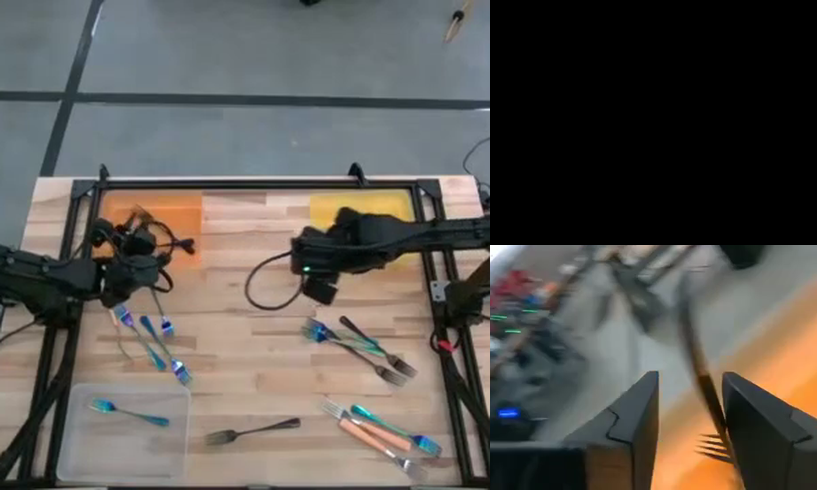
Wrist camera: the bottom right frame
- viewer distance to the tines seen at (715, 450) (m): 0.261
- vertical aim offset for the tines seen at (715, 450), gripper frame (m; use signs: + is up): -0.134
- lateral correction for the tines seen at (715, 450): right
